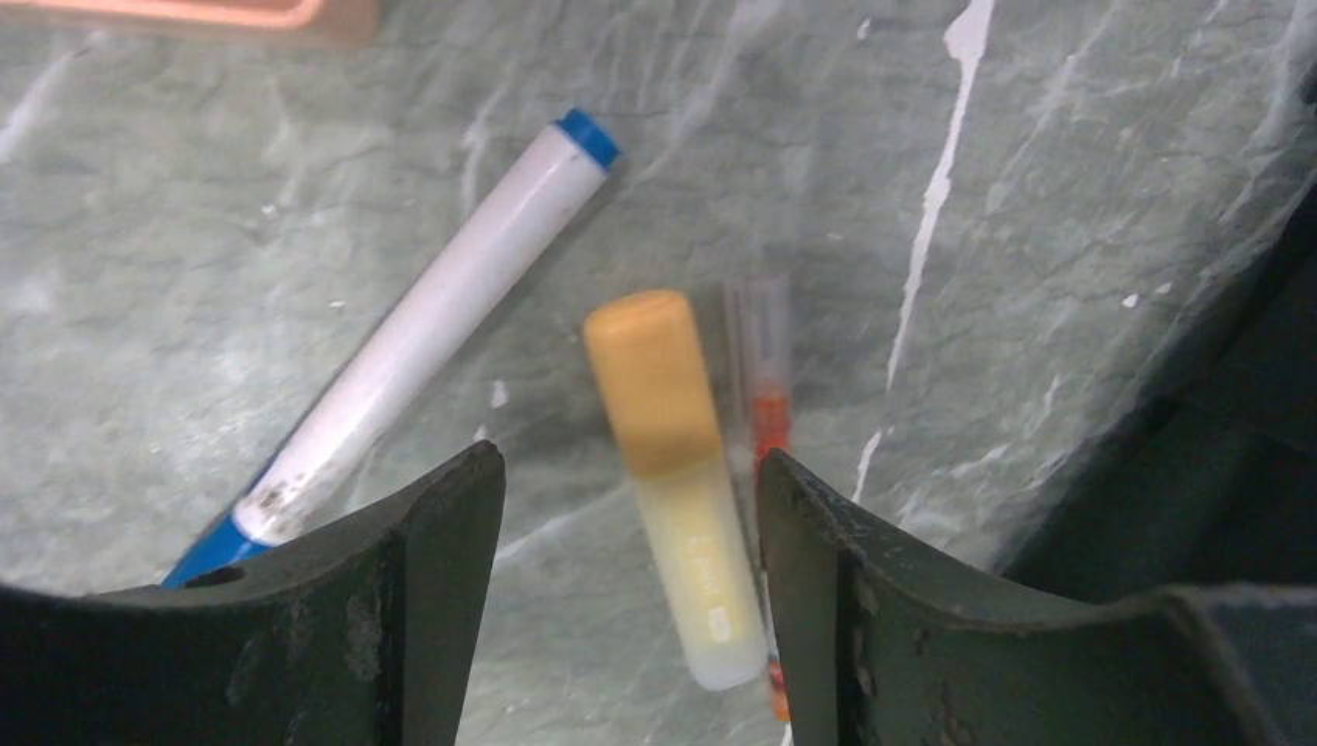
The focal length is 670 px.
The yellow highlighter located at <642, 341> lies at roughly 5.6 in from the camera.
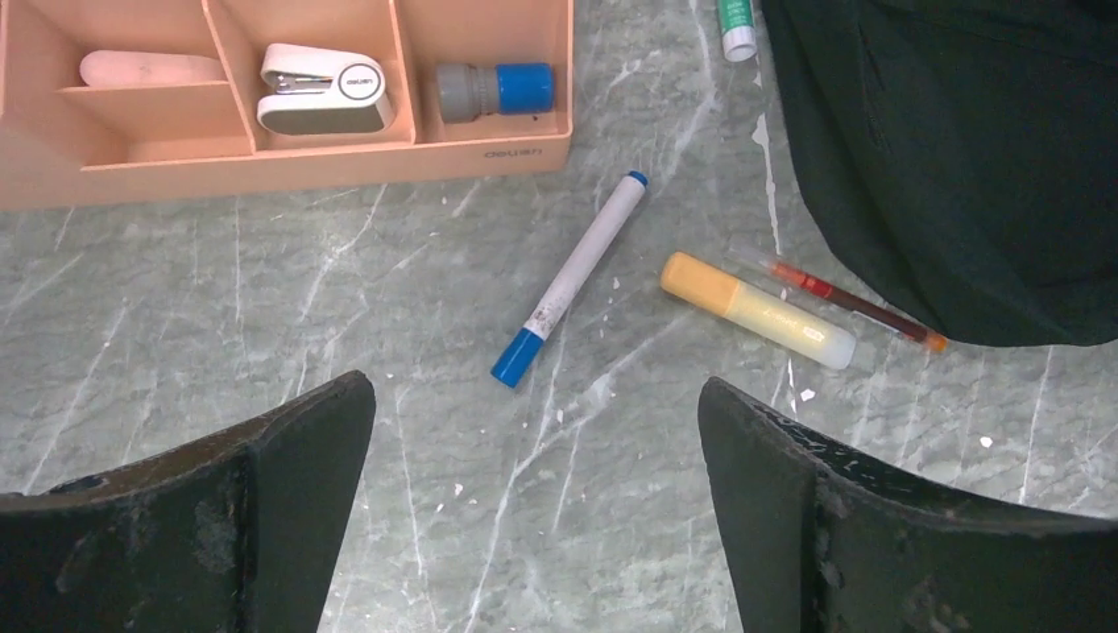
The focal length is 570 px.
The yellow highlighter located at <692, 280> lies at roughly 12.5 in from the camera.
